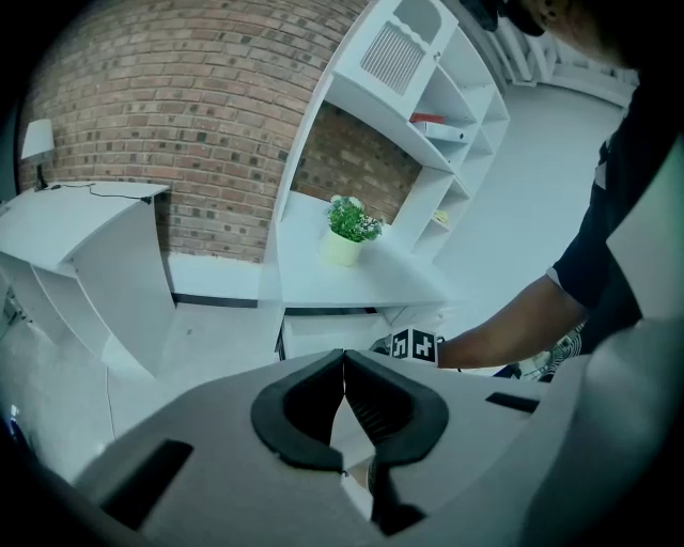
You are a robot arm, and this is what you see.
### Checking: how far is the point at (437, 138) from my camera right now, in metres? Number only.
0.508

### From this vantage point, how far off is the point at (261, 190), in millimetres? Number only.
690

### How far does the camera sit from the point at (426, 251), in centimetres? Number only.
104.3

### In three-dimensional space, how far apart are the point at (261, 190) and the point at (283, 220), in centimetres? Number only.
30.0

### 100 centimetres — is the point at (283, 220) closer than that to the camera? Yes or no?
Yes

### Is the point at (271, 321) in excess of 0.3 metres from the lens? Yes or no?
Yes

